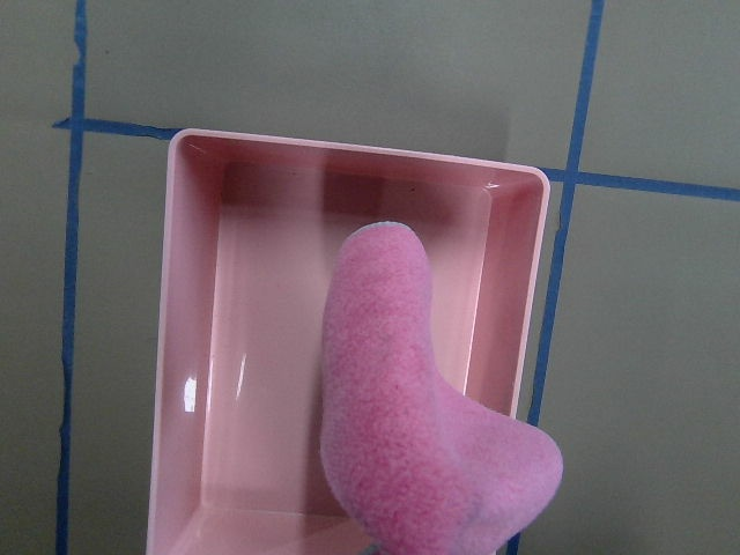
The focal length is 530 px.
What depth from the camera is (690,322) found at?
0.472m

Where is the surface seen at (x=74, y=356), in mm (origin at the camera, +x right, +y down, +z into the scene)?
(-252, 69, 453)

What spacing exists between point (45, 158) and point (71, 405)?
20.8 centimetres

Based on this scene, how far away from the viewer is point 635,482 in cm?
48.9

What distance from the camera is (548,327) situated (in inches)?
18.37

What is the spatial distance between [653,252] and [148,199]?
42.9 cm

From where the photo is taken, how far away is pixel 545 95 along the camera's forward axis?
440 millimetres

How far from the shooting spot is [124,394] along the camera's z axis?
0.458m

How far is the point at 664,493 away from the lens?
1.613 ft

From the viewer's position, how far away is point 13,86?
0.422m

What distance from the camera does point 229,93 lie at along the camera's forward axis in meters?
0.429

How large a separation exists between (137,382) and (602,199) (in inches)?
16.79

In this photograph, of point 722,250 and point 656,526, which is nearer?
point 722,250

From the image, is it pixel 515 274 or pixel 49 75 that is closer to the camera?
pixel 515 274

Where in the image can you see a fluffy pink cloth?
[404, 393]

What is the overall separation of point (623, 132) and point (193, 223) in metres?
0.354

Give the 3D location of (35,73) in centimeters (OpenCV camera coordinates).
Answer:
(-26.6, -16.0, 42.2)

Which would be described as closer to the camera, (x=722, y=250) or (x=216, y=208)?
(x=216, y=208)
